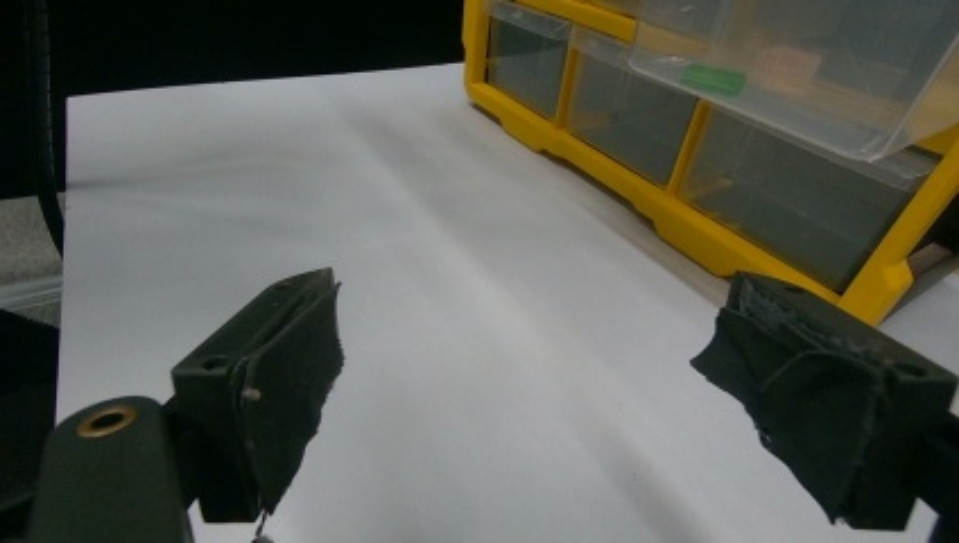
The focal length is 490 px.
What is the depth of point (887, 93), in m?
0.160
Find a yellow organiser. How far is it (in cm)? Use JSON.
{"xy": [797, 213], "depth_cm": 26.5}
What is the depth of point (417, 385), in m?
0.225
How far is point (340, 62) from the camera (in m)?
0.687
